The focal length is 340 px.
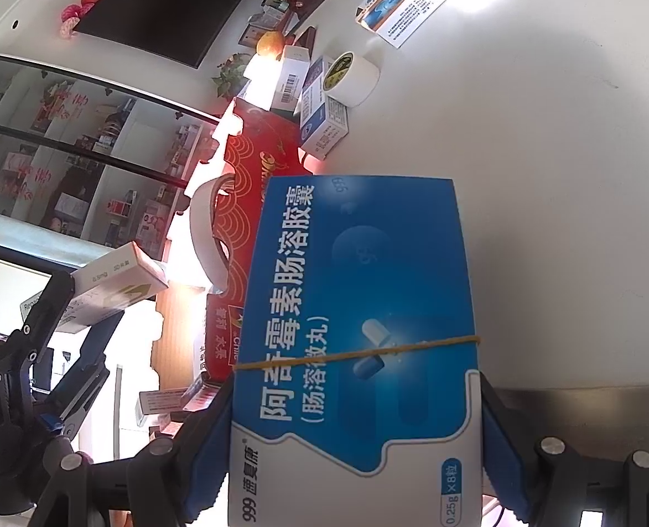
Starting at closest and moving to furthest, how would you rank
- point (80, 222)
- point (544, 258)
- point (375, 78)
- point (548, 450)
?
point (548, 450), point (544, 258), point (375, 78), point (80, 222)

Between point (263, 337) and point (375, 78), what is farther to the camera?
point (375, 78)

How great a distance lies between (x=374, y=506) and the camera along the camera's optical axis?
7.5 cm

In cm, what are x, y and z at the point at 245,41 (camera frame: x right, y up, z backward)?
(-68.7, 183.3, -231.9)

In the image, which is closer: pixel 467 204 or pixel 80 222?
pixel 467 204

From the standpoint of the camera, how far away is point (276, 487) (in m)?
0.080

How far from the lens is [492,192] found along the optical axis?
14.7 cm

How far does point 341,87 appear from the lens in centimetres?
26.8

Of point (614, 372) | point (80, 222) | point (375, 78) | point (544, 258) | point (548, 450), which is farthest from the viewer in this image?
point (80, 222)

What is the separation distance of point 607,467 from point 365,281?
9.1 cm

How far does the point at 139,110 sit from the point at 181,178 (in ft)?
1.832

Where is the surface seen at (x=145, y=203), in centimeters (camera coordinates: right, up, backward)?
(-96.6, 33.4, -163.6)

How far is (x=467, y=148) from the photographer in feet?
0.543

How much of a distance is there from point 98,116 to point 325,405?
208.5 centimetres

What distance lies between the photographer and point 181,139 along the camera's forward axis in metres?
1.862

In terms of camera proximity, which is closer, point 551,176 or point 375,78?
point 551,176

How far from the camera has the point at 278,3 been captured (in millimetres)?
2385

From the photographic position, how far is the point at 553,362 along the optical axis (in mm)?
103

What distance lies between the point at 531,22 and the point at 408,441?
0.230m

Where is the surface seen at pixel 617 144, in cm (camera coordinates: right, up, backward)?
(11.9, 5.3, -9.5)

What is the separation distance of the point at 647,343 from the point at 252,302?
0.138 meters

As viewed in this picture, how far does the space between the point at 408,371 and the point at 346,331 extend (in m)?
0.022

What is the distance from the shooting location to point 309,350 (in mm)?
98
